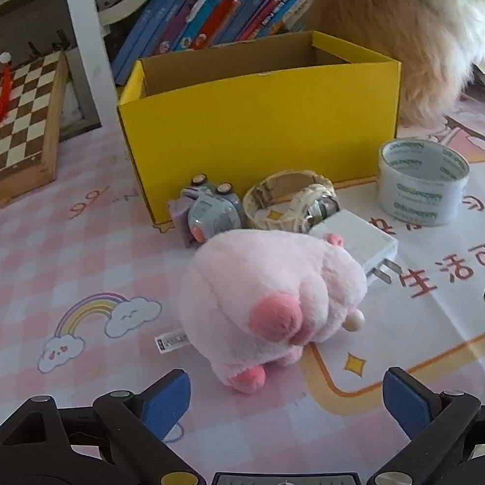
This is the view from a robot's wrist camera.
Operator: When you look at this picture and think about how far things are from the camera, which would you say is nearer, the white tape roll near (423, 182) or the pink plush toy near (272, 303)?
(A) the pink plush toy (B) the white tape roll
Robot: (A) the pink plush toy
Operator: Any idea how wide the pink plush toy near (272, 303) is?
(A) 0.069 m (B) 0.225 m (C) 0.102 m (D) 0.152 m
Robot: (A) 0.069 m
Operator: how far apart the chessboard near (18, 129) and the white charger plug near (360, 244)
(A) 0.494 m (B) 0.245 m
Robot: (A) 0.494 m
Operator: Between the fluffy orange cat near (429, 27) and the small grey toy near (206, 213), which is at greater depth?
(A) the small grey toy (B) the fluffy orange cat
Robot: (B) the fluffy orange cat
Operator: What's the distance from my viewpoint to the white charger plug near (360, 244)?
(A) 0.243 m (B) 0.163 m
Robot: (A) 0.243 m
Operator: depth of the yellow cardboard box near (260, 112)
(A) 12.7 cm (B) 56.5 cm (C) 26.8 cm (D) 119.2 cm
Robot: (C) 26.8 cm
